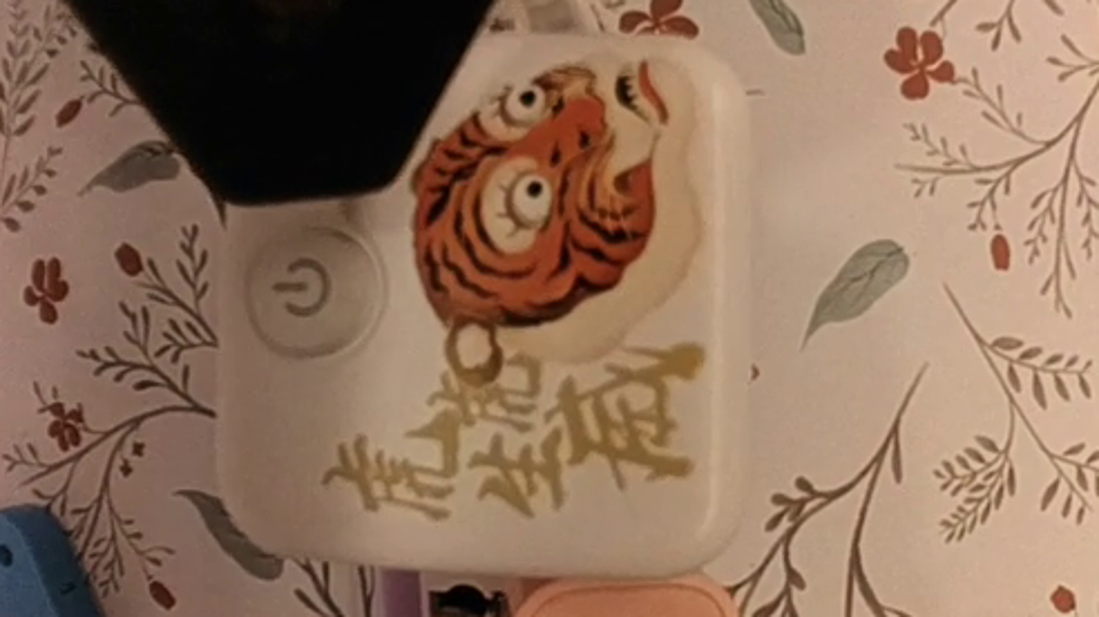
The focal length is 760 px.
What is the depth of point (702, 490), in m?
0.07
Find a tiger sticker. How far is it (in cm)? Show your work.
Location: (557, 202)
Edge pixels: (415, 249), (694, 185)
Span in pixels = √((694 − 415)² + (249 − 185)²) = 286 px
Physical span ≈ 2.7 cm
Depth = focal length × physical span / span in pixels = 760 × 2.7 / 286 = 7.2 cm
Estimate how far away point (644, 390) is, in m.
0.07
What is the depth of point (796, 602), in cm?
15.9
